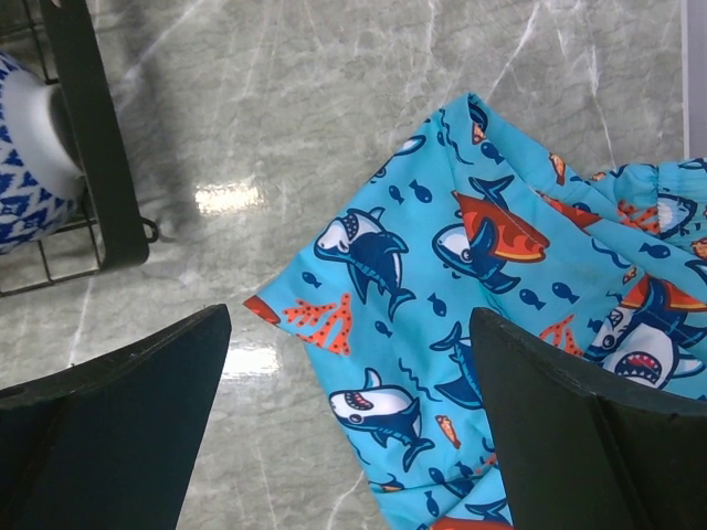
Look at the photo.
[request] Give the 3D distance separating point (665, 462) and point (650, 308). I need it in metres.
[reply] 0.236 m
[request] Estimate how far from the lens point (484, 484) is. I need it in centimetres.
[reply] 26.5 cm
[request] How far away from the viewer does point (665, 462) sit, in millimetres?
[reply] 54 mm
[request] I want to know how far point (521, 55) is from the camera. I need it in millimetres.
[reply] 286 mm
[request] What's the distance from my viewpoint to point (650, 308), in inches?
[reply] 9.9 in
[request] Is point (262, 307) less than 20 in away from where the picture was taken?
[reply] yep
